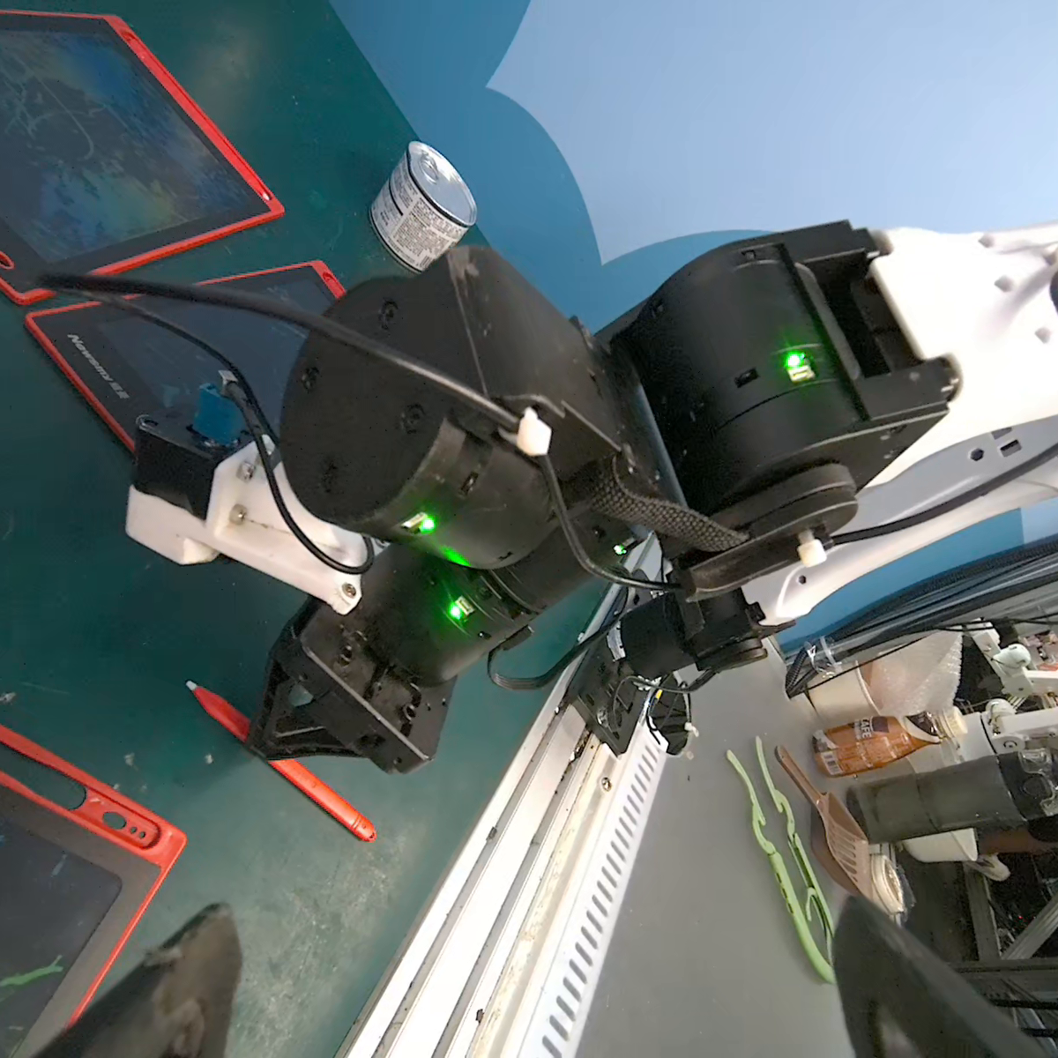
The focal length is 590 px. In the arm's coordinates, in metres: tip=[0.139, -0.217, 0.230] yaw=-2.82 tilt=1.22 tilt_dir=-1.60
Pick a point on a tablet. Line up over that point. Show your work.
Tablet: at (22, 122)
Spot straight below the gripper: (148, 972)
Offset right in the image ≈ -0.185 m
Offset up in the image ≈ 0.355 m
Image right, in the arm's axes = (cos(yaw), sin(yaw)) = (cos(-2.82), sin(-2.82)) = (-0.949, -0.316)
Image up, in the arm's axes = (-sin(yaw), cos(yaw)) = (0.316, -0.949)
Move = offset right * image right + offset up * image up = -0.185 * (-0.949, -0.316) + 0.355 * (0.316, -0.949) = (0.288, -0.278) m
Goal = tip + move = (0.139, -0.217) + (0.288, -0.278) = (0.427, -0.495) m
Distance to move = sqrt(0.288^2 + (-0.278)^2) = 0.400 m
Lined up before moving (within 0.02 m)? 0.400 >= 0.02, so no
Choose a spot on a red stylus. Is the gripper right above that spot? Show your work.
Red stylus: at (222, 711)
Spot straight below the gripper: (148, 972)
Offset right in the image ≈ -0.001 m
Offset up in the image ≈ 0.098 m
Image right, in the arm's axes = (cos(yaw), sin(yaw)) = (cos(-2.82), sin(-2.82)) = (-0.949, -0.316)
Image up, in the arm's axes = (-sin(yaw), cos(yaw)) = (0.316, -0.949)
Move = offset right * image right + offset up * image up = -0.001 * (-0.949, -0.316) + 0.098 * (0.316, -0.949) = (0.032, -0.093) m
Goal = tip + move = (0.139, -0.217) + (0.032, -0.093) = (0.171, -0.310) m
Distance to move = sqrt(0.032^2 + (-0.093)^2) = 0.098 m
Lined up (within 0.02 m)? 0.098 >= 0.02, so no
